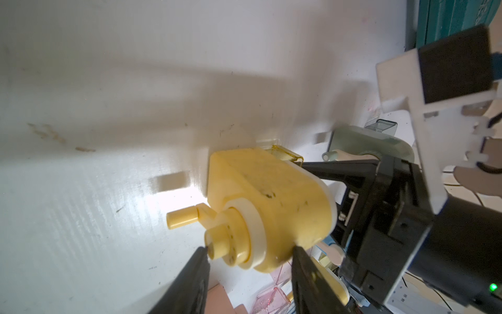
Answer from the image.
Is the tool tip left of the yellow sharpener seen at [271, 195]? yes
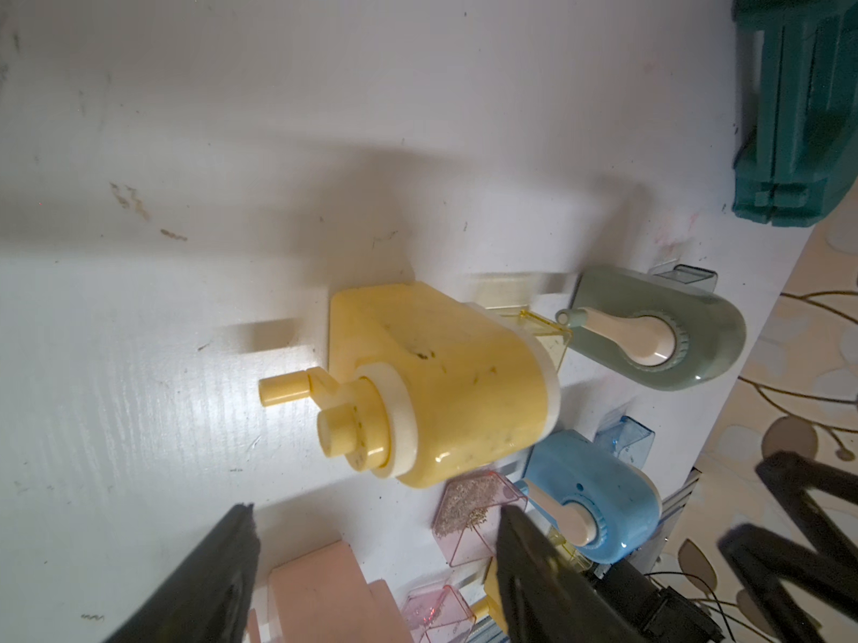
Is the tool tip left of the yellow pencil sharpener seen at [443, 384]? yes
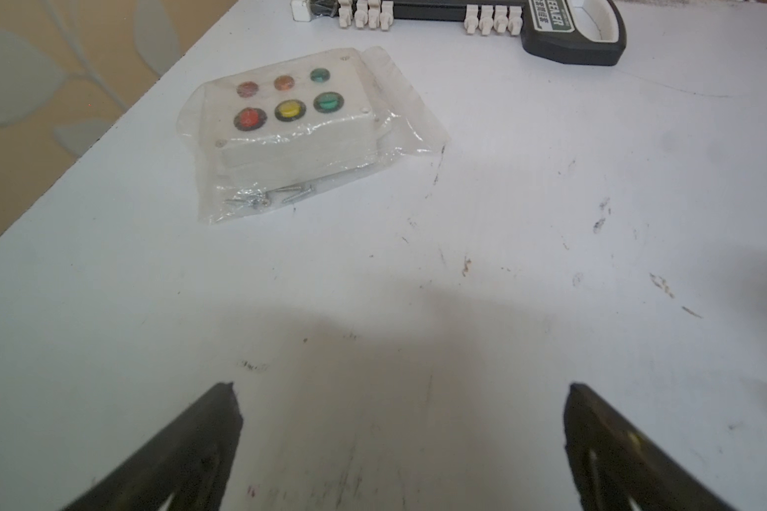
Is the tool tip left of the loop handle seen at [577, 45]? yes
